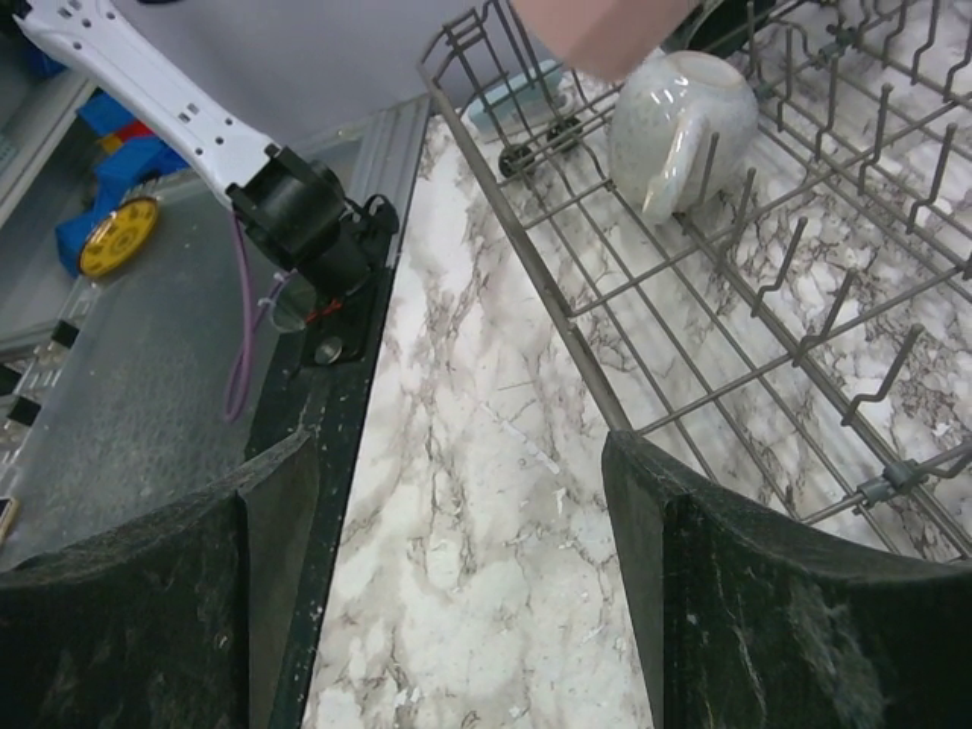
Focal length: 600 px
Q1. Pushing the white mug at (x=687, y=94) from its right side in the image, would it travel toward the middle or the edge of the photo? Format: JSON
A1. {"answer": "the middle"}

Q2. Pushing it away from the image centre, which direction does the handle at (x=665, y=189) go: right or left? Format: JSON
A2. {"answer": "right"}

